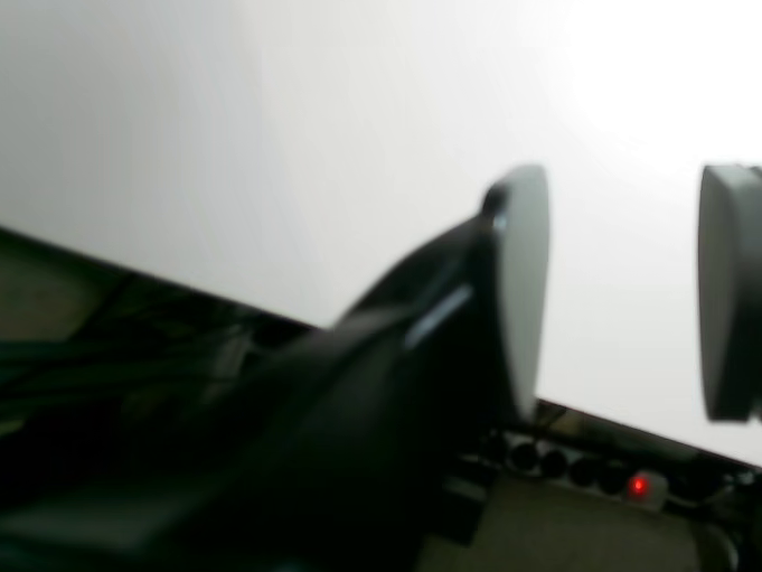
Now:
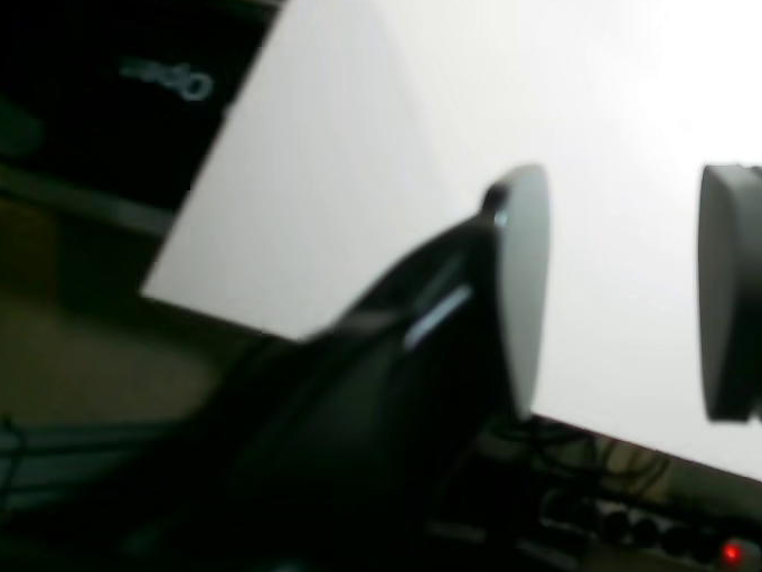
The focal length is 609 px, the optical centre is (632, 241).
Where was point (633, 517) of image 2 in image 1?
[542, 449]
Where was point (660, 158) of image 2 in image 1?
[519, 60]
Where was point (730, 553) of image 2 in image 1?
[637, 485]
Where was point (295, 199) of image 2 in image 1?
[74, 90]
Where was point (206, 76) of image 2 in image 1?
out of view
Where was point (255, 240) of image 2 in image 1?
[22, 137]
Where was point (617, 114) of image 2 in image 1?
[471, 6]
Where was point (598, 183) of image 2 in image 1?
[444, 86]
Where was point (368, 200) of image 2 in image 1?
[165, 95]
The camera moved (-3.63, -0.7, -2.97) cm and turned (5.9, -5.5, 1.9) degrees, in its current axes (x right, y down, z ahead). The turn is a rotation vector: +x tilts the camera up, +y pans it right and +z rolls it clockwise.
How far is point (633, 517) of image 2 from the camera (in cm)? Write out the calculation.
In image 1: (542, 449)
Lens distortion: small
Corrected for the turn = (542, 449) rotated by (-5.9, 5.5, -1.9) degrees = (607, 522)
Disparity in x = 607 - 633 = -26 px
Pixels from centre = 607 - 632 = -25 px
Depth = (focal length * move right - pixels from centre * move ahead) / disparity = (609 * (-3.63) - (-25) * (-2.97)) / (-26) = (-2210.67 - 74.25) / (-26) = -2284.92 / (-26) = 87.9 cm
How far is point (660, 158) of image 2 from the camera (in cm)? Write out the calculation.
In image 1: (519, 60)
Lens distortion: small
Corrected for the turn = (519, 60) rotated by (-5.9, 5.5, -1.9) degrees = (576, 131)
Disparity in x = 576 - 660 = -84 px
Pixels from centre = 576 - 632 = -56 px
Depth = (focal length * move right - pixels from centre * move ahead) / disparity = (609 * (-3.63) - (-56) * (-2.97)) / (-84) = (-2210.67 - 166.32) / (-84) = -2376.99 / (-84) = 28.3 cm
